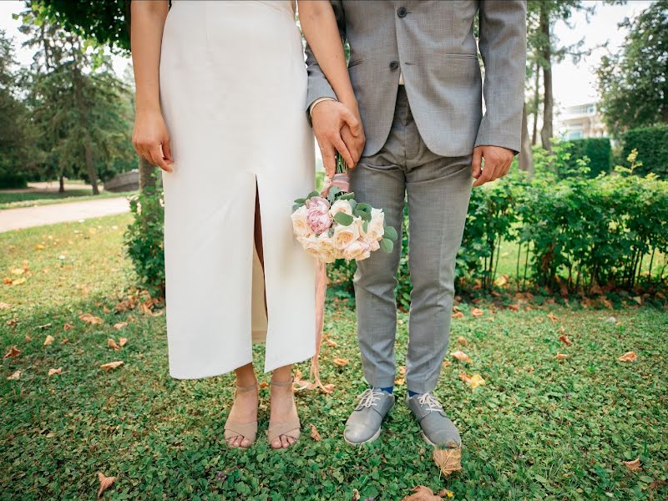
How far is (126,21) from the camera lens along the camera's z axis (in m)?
3.63

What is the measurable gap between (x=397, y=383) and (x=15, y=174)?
26.6 meters

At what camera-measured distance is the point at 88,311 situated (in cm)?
343

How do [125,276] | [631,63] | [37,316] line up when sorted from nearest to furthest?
[37,316]
[125,276]
[631,63]

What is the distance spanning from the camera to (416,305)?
5.97ft

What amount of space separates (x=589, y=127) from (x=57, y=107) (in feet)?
182

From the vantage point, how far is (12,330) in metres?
3.00

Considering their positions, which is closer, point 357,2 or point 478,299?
point 357,2

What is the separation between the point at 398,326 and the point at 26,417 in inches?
87.9

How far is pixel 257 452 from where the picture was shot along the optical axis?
66.4 inches

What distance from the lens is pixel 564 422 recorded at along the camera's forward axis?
1903 millimetres

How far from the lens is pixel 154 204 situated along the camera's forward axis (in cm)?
362

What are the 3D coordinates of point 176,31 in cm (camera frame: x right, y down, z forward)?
(-54, -75, 143)

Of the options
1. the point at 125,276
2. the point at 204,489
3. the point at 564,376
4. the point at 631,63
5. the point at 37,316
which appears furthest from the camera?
the point at 631,63

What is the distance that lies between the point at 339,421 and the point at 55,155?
22099mm

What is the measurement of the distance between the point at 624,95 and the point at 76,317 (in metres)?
21.9

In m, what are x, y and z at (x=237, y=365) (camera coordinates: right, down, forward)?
(-0.38, 0.45, 1.64)

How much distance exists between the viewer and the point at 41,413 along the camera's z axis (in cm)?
200

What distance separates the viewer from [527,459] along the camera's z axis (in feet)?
5.45

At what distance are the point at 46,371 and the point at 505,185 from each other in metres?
3.63

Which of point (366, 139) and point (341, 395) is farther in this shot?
point (341, 395)

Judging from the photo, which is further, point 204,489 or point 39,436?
point 39,436

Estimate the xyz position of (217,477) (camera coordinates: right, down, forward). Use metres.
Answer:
(-0.44, 0.85, 1.56)
